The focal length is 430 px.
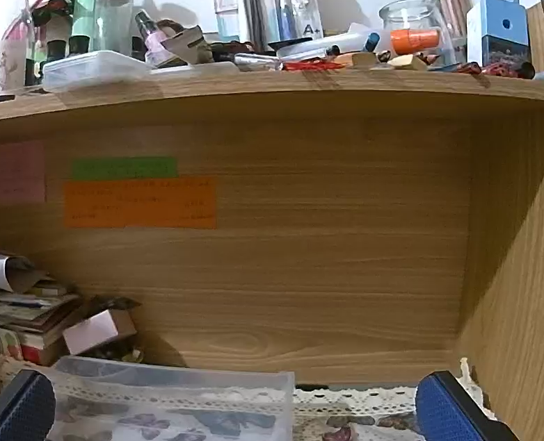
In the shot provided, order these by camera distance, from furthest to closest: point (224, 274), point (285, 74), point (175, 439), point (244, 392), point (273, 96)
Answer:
point (224, 274)
point (244, 392)
point (175, 439)
point (273, 96)
point (285, 74)

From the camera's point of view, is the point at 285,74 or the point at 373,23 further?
the point at 373,23

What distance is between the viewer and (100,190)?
526mm

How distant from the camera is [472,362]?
45.9cm

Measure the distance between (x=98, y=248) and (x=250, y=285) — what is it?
20.8cm

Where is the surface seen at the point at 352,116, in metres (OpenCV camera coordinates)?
(0.094, -0.121, 0.483)

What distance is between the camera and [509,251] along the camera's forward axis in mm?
395

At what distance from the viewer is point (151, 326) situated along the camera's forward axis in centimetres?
54.9

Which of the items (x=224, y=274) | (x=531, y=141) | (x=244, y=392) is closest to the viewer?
(x=531, y=141)

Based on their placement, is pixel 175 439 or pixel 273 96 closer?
pixel 273 96

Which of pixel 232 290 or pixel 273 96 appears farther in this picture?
pixel 232 290

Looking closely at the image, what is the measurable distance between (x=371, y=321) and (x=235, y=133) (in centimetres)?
29.2

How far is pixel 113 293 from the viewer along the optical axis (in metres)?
0.55

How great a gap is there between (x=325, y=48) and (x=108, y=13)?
242 millimetres

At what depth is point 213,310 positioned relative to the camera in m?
0.54

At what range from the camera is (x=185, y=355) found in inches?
21.74

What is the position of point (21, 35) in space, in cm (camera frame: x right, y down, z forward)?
(-23.3, -18.4, 33.4)

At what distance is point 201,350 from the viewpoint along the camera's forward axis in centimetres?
55.1

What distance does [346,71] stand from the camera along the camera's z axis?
28.3cm

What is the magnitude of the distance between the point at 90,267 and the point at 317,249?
0.30 m

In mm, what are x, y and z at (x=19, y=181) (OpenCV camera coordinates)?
(-350, -61, 526)

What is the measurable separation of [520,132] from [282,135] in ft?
0.89

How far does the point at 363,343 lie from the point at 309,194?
20.8 centimetres
